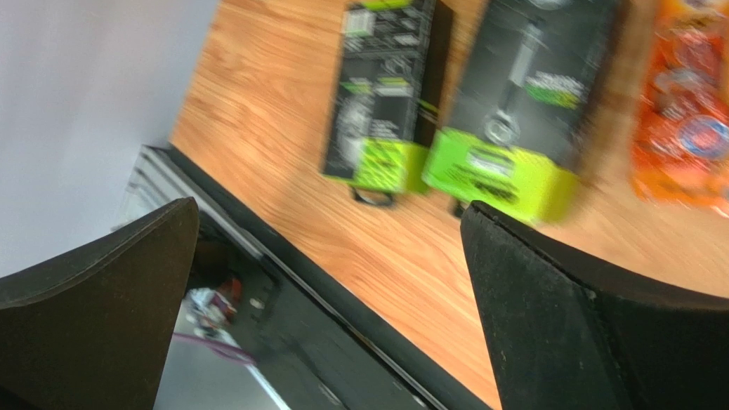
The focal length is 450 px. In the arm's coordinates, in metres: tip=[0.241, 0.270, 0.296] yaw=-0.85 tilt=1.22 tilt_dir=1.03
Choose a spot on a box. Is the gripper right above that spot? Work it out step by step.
Box: at (510, 140)
Where the gripper would land: (554, 236)
Offset right in the image ≈ -0.010 m
Offset up in the image ≈ 0.070 m
Image right, in the arm's axes = (cos(yaw), sin(yaw)) = (cos(-0.85), sin(-0.85)) = (0.660, -0.751)
Image up, in the arm's axes = (-sin(yaw), cos(yaw)) = (0.751, 0.660)
Move = offset right × image right + offset up × image up = -0.010 × (0.660, -0.751) + 0.070 × (0.751, 0.660) = (0.046, 0.054) m
Goal = tip + move = (0.241, 0.270) + (0.046, 0.054) = (0.287, 0.324) m
Length of the move = √(0.046² + 0.054²) = 0.071 m
Lined up (within 0.02 m)? 0.071 ≥ 0.02, so no
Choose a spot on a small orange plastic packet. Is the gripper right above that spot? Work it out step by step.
Small orange plastic packet: at (697, 166)
Where the gripper would land: (554, 236)
Offset right in the image ≈ 0.098 m
Offset up in the image ≈ 0.040 m
Image right, in the arm's axes = (cos(yaw), sin(yaw)) = (cos(-0.85), sin(-0.85)) = (0.660, -0.751)
Image up, in the arm's axes = (-sin(yaw), cos(yaw)) = (0.751, 0.660)
Move = offset right × image right + offset up × image up = 0.098 × (0.660, -0.751) + 0.040 × (0.751, 0.660) = (0.095, -0.047) m
Goal = tip + move = (0.241, 0.270) + (0.095, -0.047) = (0.336, 0.223) m
Length of the move = √(0.095² + (-0.047)²) = 0.106 m
Lined up (within 0.02 m)? 0.106 ≥ 0.02, so no
